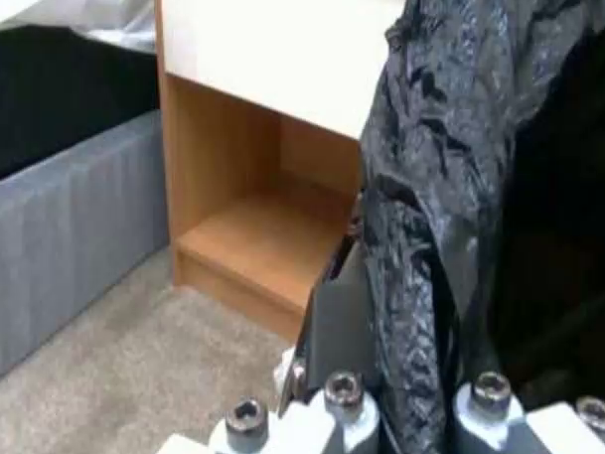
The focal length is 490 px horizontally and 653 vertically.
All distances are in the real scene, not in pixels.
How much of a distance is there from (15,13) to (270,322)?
0.428 meters

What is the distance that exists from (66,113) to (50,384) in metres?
0.276

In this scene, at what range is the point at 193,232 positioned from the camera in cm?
82.6

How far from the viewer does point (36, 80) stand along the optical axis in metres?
0.656

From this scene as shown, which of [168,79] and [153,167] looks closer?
[168,79]

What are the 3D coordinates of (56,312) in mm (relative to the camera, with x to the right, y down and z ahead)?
(-354, 94, 722)

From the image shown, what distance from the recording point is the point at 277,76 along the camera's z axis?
619mm

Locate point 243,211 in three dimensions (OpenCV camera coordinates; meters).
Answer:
(-0.104, -0.020, 0.887)

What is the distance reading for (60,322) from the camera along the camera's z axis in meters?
0.729

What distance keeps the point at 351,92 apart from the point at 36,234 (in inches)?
17.42

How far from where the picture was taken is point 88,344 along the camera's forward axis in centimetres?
71.5

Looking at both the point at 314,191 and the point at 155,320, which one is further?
the point at 314,191

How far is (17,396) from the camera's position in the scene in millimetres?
638

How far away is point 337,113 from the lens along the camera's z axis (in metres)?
0.588

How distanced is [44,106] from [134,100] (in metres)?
0.161

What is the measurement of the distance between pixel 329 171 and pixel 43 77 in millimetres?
495

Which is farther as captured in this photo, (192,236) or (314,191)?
(314,191)

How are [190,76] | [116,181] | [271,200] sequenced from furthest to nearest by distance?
[271,200] > [116,181] > [190,76]

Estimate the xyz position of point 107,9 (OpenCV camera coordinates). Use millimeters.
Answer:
(-263, -221, 700)

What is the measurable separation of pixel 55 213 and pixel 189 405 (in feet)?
0.904

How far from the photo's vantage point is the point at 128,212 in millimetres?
820

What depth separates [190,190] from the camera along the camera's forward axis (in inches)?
31.90

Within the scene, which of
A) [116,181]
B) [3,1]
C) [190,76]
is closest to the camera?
[3,1]
